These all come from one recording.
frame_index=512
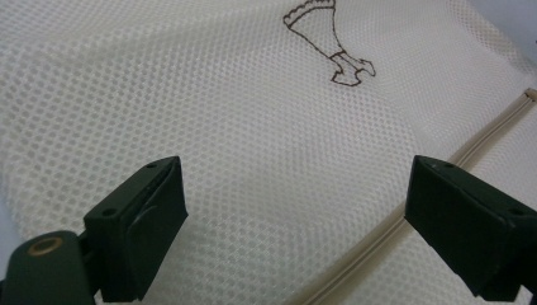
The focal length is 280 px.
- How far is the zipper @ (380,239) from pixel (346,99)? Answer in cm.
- ~8.7cm
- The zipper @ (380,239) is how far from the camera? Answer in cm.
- ~14.0cm
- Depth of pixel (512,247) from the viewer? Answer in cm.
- ~6.1cm
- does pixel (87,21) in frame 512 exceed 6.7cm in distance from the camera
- yes
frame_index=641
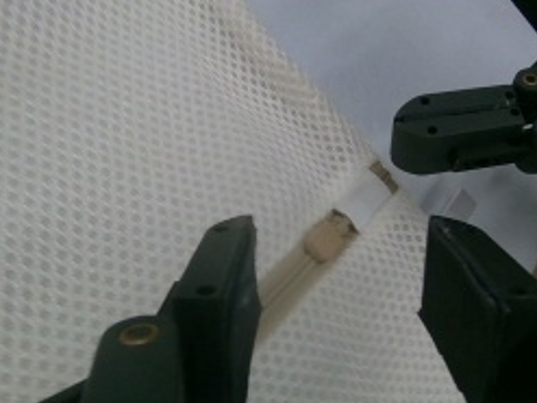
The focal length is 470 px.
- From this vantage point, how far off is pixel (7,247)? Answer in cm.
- ~12.3cm
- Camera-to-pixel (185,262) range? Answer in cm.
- ~14.1cm
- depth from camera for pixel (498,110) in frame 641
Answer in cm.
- ~16.5cm
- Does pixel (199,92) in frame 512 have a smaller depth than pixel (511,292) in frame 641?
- no
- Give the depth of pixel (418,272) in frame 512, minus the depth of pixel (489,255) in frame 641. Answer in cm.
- 5.8cm
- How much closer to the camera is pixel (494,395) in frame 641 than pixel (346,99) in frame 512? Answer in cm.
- 11.1cm
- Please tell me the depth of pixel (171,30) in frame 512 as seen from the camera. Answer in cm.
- ~16.4cm
